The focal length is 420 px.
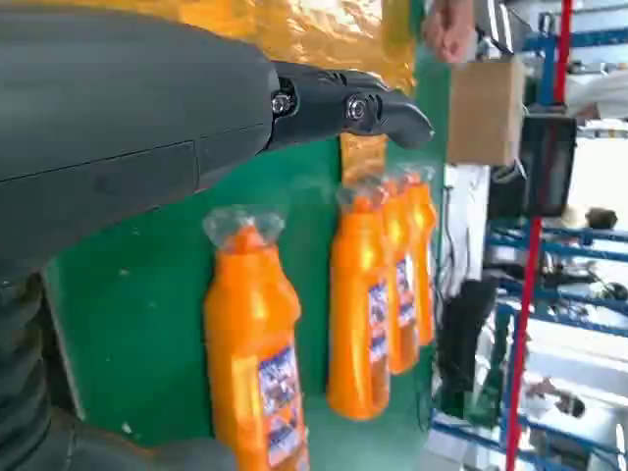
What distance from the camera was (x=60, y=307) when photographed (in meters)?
0.25

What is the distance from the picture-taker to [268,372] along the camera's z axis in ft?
1.10

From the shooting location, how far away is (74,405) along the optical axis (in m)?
0.26

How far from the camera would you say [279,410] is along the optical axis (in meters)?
0.35

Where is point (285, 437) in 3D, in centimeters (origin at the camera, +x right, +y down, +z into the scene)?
(-2.4, 17.2, 35.6)

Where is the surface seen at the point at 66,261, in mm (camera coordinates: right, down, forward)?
(-144, 15, 247)

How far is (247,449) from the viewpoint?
334mm

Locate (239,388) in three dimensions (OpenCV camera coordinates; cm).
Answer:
(-5.7, 11.9, 32.7)

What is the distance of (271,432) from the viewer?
0.34 metres

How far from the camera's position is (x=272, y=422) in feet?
1.12

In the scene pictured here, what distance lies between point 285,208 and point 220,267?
12.1cm

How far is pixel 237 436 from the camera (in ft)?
1.09

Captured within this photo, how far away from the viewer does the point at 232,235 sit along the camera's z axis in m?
0.32
